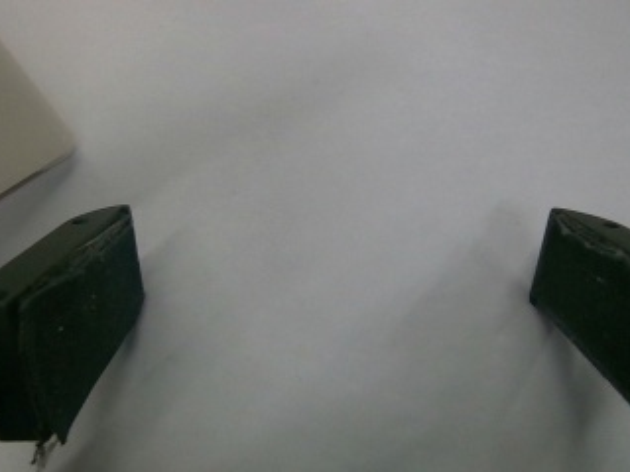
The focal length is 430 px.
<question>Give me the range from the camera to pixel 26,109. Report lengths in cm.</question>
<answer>about 11.5 cm</answer>
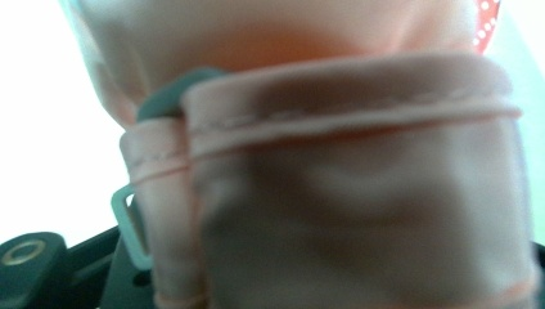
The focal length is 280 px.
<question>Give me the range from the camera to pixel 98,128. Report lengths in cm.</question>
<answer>about 21.3 cm</answer>
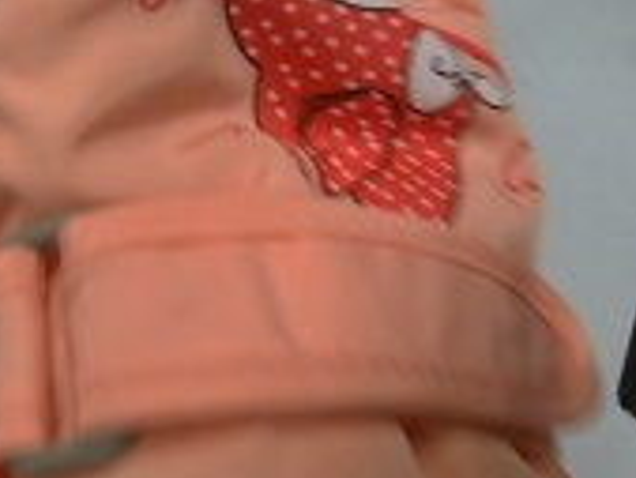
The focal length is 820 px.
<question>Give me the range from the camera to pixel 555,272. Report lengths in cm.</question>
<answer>about 19.2 cm</answer>
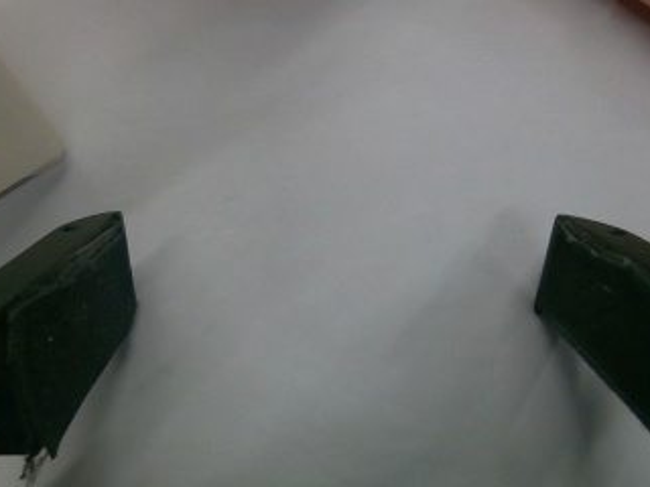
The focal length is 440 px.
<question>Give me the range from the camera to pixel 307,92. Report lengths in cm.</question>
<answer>about 12.3 cm</answer>
